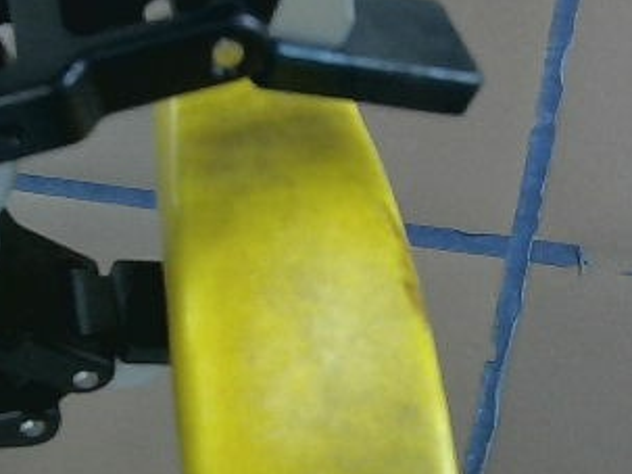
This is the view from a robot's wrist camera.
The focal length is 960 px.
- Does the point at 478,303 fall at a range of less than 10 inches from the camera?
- no
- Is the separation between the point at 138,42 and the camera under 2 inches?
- no
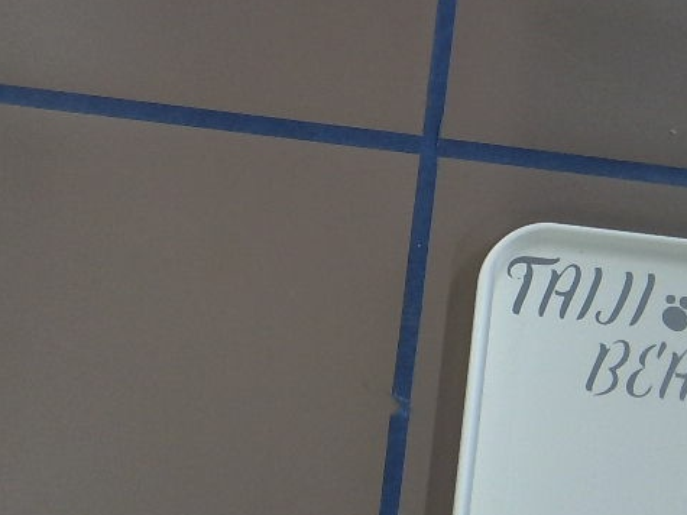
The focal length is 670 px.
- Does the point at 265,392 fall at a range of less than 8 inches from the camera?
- no
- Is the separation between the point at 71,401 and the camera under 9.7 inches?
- no
